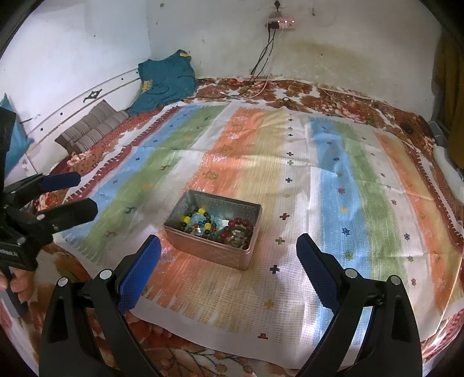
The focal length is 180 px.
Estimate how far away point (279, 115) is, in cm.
65.1
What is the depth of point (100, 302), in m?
0.047
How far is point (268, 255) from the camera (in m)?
0.278
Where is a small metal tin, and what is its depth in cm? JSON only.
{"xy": [224, 207], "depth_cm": 31.9}
